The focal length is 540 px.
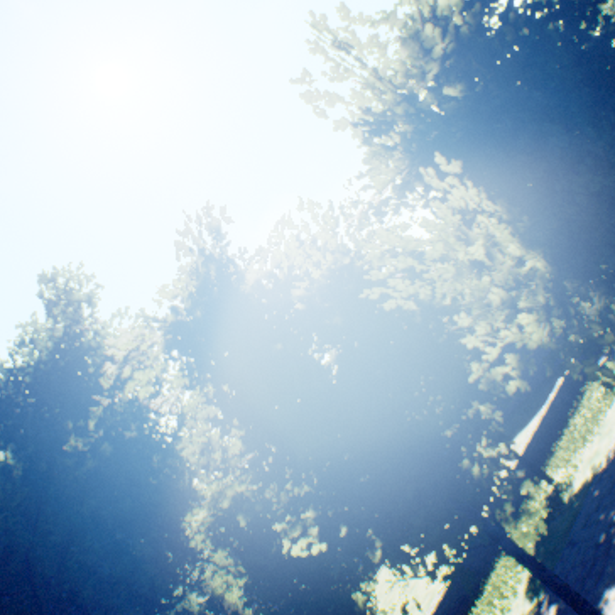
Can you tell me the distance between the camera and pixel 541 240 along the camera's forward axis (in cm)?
321

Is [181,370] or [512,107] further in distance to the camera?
[181,370]

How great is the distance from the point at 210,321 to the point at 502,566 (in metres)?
12.9

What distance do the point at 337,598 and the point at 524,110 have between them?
15026 mm

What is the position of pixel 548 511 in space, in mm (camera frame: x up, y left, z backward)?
(-5444, -6551, -17165)

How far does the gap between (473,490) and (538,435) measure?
14.6m

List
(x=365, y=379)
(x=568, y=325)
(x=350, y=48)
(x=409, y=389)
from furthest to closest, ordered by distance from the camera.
(x=409, y=389), (x=365, y=379), (x=350, y=48), (x=568, y=325)

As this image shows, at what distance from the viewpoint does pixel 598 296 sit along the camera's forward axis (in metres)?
3.27

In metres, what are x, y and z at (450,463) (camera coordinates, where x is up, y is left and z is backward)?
(-2.19, -2.02, -8.73)

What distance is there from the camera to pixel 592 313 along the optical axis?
330 centimetres

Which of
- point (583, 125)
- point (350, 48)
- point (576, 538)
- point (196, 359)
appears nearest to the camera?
point (583, 125)

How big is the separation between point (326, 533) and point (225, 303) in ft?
12.4

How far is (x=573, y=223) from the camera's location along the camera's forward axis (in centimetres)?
321

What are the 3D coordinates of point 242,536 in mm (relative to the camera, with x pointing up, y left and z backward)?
(-6044, 1896, -15816)

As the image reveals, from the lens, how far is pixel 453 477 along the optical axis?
27.7 feet

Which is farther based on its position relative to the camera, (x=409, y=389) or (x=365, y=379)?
(x=409, y=389)

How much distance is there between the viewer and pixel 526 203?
14.8 ft

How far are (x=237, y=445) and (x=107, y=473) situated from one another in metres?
26.1

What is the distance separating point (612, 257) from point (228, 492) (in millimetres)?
6204

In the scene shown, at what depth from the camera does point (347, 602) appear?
1592cm

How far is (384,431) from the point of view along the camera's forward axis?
8038 millimetres

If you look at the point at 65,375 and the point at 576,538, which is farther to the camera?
the point at 65,375

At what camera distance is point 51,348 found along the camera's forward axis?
42.0m
